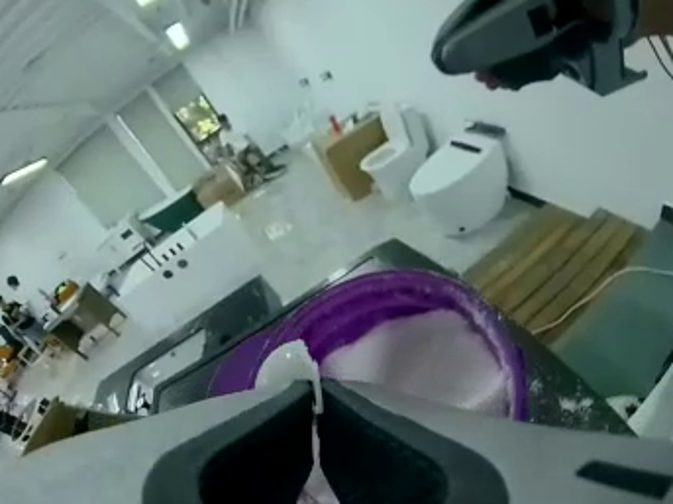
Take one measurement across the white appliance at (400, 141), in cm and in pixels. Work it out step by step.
Physical span ≈ 73.0 cm
Endpoints: (380, 192), (413, 110)
Span in the image = √((413 − 380)² + (192 − 110)²) = 88 px
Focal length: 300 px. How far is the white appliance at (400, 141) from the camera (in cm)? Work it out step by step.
Distance = focal length × physical span ÷ span in the image = 300 × 73.0 ÷ 88 = 248.9 cm
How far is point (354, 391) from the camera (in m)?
0.092
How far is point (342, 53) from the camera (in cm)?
278.4
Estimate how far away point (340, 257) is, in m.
2.388
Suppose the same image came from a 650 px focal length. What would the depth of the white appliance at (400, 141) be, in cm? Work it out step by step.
Distance = focal length × physical span ÷ span in the image = 650 × 73.0 ÷ 88 = 539.2 cm
